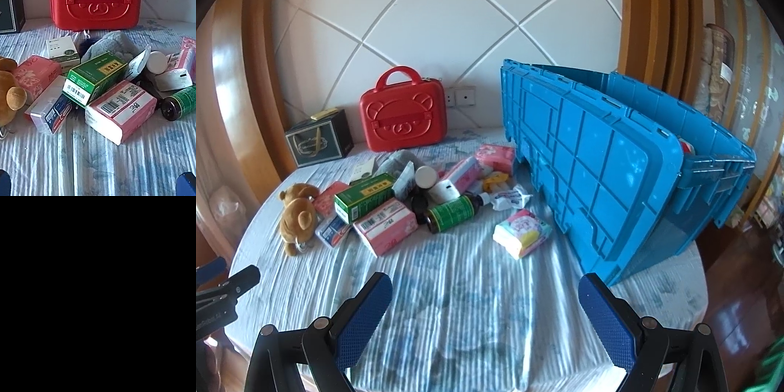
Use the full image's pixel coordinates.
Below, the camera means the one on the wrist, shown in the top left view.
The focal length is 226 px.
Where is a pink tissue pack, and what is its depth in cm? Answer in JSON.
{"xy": [121, 110], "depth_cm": 38.6}
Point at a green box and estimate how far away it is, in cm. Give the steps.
Location: (95, 77)
Opposite edges: (83, 63), (105, 91)
Size in pixels = sqrt((105 - 83)**2 + (91 - 63)**2) = 36 px
Real size ~ 6.9 cm
Distance = focal length * real size / size in pixels = 226 * 6.9 / 36 = 43.3 cm
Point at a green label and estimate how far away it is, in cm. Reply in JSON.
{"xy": [187, 101], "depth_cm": 41.6}
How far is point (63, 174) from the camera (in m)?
0.36
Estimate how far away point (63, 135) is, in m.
0.41
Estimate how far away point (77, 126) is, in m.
0.43
